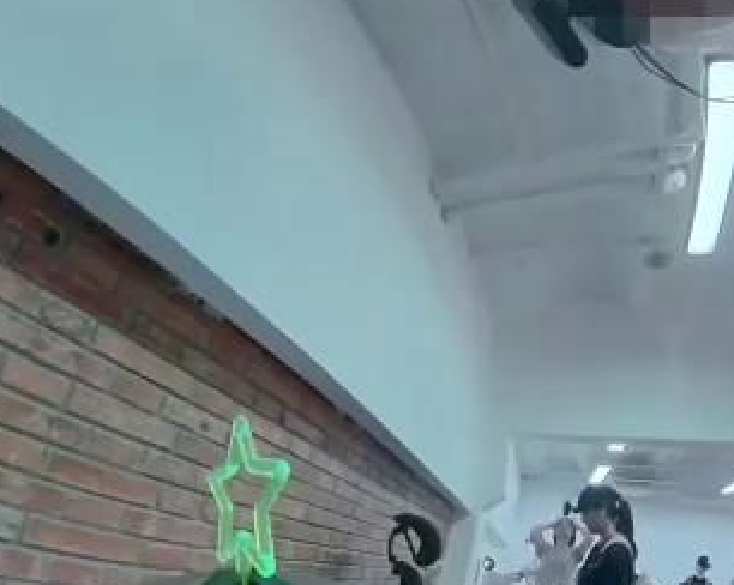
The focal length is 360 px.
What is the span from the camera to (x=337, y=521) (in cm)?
110.4

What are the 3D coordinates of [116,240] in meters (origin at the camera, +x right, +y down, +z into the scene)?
(-0.450, -0.121, 0.577)

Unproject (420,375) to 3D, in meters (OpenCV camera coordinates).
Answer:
(0.234, 0.338, 1.553)

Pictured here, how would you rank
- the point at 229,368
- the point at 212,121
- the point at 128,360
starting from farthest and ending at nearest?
the point at 229,368 → the point at 212,121 → the point at 128,360

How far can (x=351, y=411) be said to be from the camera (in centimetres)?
111.7

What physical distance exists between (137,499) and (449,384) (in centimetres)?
170.7

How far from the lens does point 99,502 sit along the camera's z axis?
42.7 cm

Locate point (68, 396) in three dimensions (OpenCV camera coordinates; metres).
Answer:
(-0.472, 0.150, 0.431)

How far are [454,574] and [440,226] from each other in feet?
7.90

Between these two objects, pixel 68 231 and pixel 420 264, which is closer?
pixel 68 231

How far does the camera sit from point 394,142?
1.71 meters

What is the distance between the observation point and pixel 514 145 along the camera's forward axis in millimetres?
2264

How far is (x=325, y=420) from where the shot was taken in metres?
1.11

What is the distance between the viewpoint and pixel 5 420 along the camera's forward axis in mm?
329

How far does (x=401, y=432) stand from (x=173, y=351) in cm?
93.9

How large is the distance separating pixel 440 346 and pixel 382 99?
1180mm

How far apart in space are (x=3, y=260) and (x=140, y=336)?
28.2 centimetres

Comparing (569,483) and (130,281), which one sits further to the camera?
(569,483)

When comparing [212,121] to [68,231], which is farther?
[212,121]

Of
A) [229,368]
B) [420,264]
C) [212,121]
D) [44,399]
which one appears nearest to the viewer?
[44,399]

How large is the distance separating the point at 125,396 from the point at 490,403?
121.43 inches

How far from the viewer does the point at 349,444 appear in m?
1.23

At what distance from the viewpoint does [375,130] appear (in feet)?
4.99
